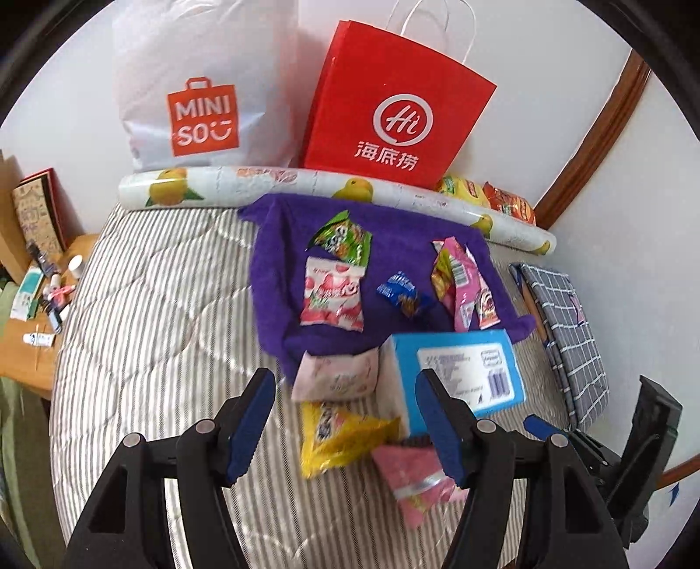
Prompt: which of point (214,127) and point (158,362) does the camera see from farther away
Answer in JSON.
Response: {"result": "point (214,127)"}

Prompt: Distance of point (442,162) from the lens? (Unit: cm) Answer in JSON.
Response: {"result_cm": 36.5}

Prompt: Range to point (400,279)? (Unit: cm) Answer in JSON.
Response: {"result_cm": 31.7}

